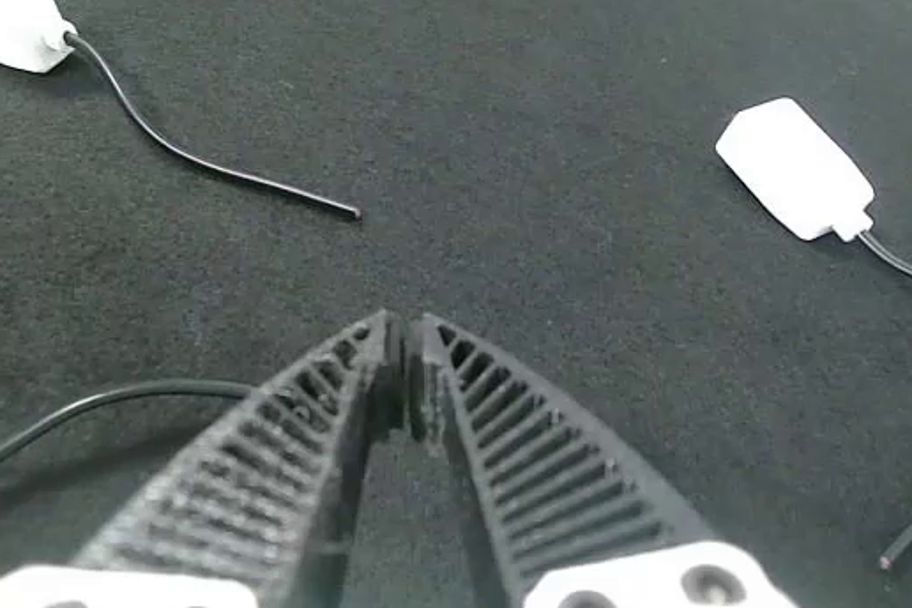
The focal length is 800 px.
Query: How wide should I open the fingers to get around the white socket, in mm? No need to be exact.
Result: Roughly 34 mm.
Query: Estimate how far from the lens the white socket is. Answer in mm. No need to be exact.
Result: Close to 272 mm.
Query: I'd like the real length of the white socket, please. Answer in mm. No need to be exact.
Result: About 56 mm.
